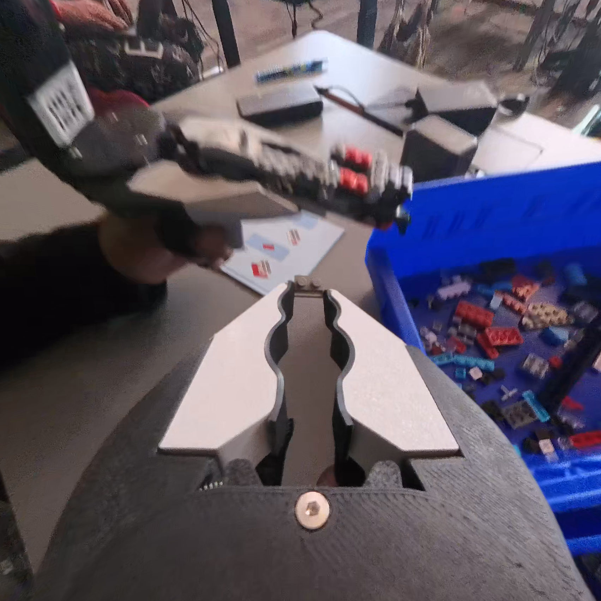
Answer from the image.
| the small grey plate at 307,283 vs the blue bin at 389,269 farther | the blue bin |
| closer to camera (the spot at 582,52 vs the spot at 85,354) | the spot at 85,354 |
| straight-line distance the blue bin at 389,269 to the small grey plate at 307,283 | 124mm |
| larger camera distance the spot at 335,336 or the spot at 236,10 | the spot at 236,10 |
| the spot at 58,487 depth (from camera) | 229mm |
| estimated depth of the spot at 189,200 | 165mm |
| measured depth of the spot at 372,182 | 153mm |
